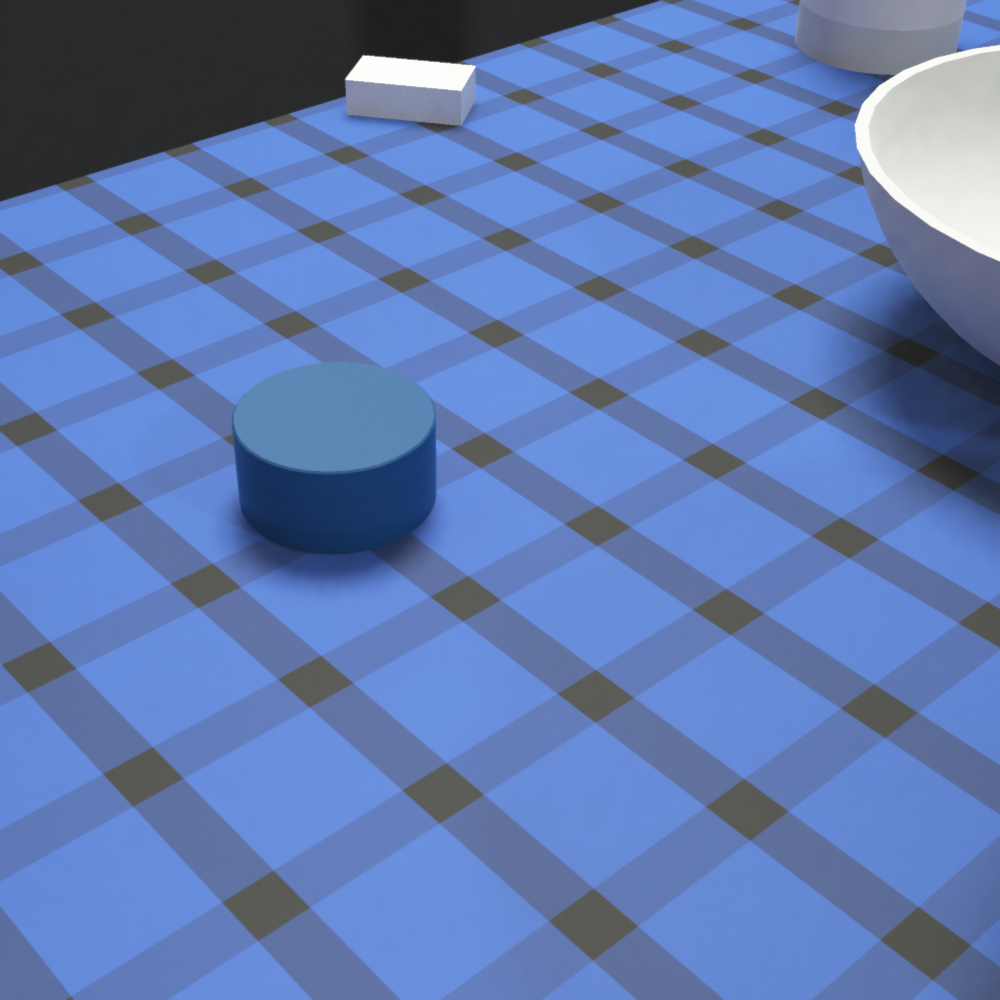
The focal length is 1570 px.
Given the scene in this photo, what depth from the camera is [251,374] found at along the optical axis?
364 mm

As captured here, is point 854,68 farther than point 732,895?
Yes

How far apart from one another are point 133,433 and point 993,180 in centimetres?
23.0

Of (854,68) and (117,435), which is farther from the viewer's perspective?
(854,68)

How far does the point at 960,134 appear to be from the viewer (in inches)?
15.94

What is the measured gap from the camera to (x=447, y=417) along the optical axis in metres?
0.35

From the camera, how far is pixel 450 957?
233mm

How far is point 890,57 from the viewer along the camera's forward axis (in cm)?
52.0

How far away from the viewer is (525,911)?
0.789 feet

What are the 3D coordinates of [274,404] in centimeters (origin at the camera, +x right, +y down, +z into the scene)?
(-4.6, -1.9, 31.7)

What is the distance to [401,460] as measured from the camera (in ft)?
1.00

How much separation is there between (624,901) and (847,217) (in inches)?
9.92

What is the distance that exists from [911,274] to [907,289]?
0.06 m

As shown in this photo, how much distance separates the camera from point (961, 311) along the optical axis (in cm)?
33.4

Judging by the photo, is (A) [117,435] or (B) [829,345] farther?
(B) [829,345]

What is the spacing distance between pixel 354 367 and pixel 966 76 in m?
0.19

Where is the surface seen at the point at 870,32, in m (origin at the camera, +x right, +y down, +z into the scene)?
(0.122, -0.154, 0.516)
